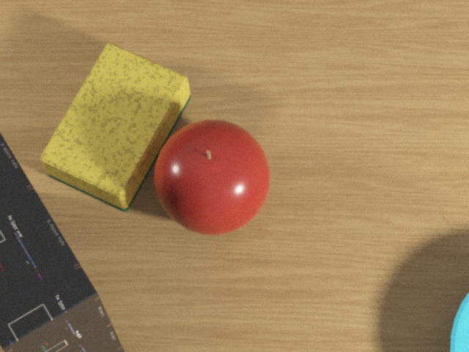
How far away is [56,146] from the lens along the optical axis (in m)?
1.04

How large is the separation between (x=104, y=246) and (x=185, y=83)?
133mm

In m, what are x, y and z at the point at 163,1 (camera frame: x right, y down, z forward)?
(-0.055, -0.136, 1.124)

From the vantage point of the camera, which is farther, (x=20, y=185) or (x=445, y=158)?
(x=445, y=158)

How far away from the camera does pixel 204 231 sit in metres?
1.01

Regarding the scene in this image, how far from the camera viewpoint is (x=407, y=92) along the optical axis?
1.09 meters

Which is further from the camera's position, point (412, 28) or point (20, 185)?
point (412, 28)

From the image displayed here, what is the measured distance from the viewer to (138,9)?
1122 mm

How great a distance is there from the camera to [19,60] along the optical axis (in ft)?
3.64

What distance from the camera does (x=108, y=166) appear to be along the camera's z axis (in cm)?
103.8

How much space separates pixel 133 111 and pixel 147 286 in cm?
12.8

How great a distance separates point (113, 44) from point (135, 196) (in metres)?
0.12

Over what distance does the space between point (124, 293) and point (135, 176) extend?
0.09 meters

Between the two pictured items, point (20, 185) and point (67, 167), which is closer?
point (20, 185)

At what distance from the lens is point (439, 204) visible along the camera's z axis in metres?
1.05

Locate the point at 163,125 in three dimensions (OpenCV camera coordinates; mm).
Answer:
(-52, -37, 1051)

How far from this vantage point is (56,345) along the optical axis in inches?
30.26

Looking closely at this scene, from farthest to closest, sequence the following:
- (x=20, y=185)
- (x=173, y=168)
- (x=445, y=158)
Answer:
(x=445, y=158) → (x=173, y=168) → (x=20, y=185)

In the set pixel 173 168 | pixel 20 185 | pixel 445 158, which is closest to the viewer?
pixel 20 185

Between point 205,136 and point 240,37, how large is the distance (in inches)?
5.38

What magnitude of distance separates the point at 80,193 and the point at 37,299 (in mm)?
339

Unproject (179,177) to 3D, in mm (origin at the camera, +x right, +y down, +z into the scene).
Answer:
(-38, 1, 995)

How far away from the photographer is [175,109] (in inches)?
41.90
